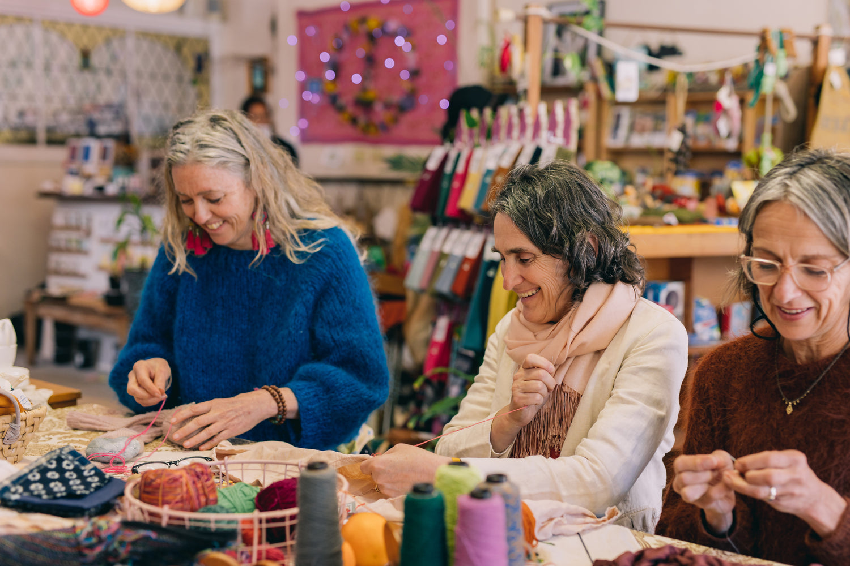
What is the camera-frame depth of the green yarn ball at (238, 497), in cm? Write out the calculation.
Edge pixels: (217, 489), (259, 489)
True size parallel to the image plane ≈ 7.0 cm
Size in pixels = 259 − 217 = 42 px
Focal length ≈ 800 px
Depth = focal length × true size / size in pixels = 800 × 7.0 / 42 = 133.3 cm
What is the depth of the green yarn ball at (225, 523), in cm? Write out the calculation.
Edge pixels: (196, 511), (236, 511)
True size parallel to the image plane ≈ 6.0 cm
Size in pixels = 236 − 196 = 40 px
Depth = focal length × true size / size in pixels = 800 × 6.0 / 40 = 120.0 cm
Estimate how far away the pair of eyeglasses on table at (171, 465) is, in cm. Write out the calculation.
Edge pixels: (131, 470), (211, 457)
True size parallel to the image plane ≈ 17.6 cm
Size in pixels = √((211 − 131)² + (470 − 457)²) = 81 px
Depth = focal length × true size / size in pixels = 800 × 17.6 / 81 = 173.8 cm
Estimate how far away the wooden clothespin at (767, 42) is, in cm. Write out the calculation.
Edge pixels: (768, 27), (765, 61)
True size parallel to the image plane ≈ 17.9 cm
Size in pixels = √((768 − 765)² + (61 − 27)²) = 34 px
Depth = focal length × true size / size in pixels = 800 × 17.9 / 34 = 421.2 cm
